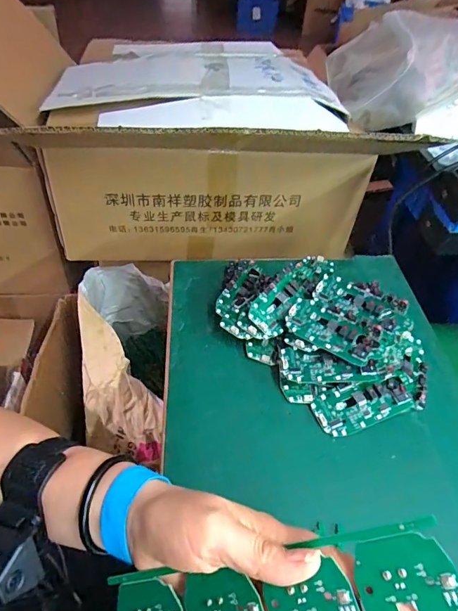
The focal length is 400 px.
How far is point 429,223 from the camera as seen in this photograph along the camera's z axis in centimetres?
57.0

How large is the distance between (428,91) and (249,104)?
0.775 ft

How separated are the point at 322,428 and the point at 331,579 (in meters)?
0.181

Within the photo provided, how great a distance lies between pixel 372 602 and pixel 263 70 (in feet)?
2.269

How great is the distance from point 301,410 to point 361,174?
0.406m

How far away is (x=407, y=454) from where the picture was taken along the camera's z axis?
0.364 metres

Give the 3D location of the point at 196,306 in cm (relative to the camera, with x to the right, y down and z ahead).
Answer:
(-4.0, 0.1, 47.6)

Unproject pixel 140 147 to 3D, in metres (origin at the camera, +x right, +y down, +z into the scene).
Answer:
(-0.123, -0.216, 0.552)

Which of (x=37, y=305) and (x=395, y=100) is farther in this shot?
(x=37, y=305)

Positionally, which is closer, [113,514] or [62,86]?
[113,514]

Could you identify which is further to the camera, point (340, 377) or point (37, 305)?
point (37, 305)

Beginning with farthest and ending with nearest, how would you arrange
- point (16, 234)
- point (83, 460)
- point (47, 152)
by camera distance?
point (16, 234) → point (47, 152) → point (83, 460)

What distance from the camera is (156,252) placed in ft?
2.273

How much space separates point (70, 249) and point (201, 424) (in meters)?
0.430

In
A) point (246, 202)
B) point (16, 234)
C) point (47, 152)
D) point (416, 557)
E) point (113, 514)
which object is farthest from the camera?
point (16, 234)

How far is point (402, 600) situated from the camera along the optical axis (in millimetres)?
189

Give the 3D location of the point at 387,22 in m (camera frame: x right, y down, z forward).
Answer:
(0.221, -0.396, 0.588)

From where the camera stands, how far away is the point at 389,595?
0.191 meters

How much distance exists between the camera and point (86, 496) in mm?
252

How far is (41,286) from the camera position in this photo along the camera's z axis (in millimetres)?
820

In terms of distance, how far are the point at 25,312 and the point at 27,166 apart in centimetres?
36.0

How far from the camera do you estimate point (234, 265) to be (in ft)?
1.672

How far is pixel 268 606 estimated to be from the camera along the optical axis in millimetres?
208
